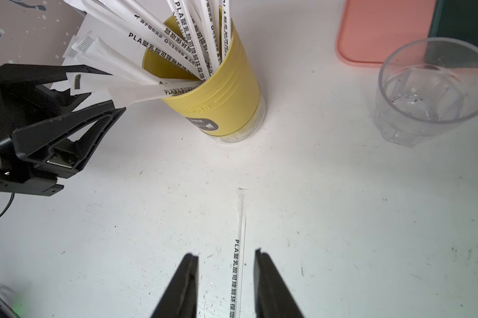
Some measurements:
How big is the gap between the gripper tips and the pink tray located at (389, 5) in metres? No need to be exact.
0.41
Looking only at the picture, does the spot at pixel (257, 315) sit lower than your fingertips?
yes
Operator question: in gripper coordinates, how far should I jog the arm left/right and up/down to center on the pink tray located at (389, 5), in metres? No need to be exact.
0.24 to the right / 0.10 up
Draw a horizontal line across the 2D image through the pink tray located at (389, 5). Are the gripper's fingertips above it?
no
